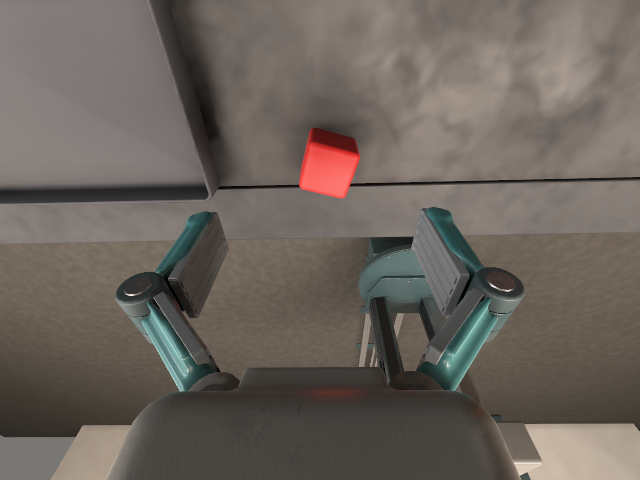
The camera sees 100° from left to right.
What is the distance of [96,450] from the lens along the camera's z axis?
3.007 meters

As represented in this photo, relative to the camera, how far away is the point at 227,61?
18.5 cm

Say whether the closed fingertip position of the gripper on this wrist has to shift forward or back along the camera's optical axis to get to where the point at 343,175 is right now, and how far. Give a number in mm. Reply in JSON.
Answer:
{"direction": "forward", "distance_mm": 61}

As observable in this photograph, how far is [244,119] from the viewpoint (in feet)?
0.685

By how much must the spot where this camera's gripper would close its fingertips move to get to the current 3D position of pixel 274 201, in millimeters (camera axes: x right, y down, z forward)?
(-42, -30, 113)

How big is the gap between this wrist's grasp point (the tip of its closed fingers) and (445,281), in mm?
63

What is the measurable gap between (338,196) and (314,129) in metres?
0.054

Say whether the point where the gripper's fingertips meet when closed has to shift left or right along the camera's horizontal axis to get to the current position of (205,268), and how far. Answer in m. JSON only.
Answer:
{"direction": "left", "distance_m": 0.049}

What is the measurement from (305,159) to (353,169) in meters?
0.035

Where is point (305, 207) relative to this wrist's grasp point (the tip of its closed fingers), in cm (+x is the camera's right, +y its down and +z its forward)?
(-1.3, -2.5, 11.7)

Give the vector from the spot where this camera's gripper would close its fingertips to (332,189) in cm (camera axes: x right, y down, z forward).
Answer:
(1.0, -3.3, 6.8)

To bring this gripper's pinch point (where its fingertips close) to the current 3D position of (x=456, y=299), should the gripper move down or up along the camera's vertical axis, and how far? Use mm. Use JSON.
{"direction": "down", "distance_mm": 28}

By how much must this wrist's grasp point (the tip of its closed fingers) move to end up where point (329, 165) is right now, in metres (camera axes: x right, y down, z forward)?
(0.007, -0.048, 0.056)

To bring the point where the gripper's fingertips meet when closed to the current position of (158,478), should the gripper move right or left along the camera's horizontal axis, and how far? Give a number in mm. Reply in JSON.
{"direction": "left", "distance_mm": 25}

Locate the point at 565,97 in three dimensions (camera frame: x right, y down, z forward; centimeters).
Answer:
(18.1, -10.5, 19.8)

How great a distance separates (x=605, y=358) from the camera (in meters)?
2.135

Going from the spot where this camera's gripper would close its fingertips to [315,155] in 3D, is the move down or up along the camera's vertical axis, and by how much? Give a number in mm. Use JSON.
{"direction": "up", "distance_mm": 53}

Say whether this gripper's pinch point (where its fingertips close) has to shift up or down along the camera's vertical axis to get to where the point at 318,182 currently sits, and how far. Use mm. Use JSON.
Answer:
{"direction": "up", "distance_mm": 37}

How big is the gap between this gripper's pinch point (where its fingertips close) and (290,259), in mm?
1348

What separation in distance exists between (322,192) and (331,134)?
0.045 metres
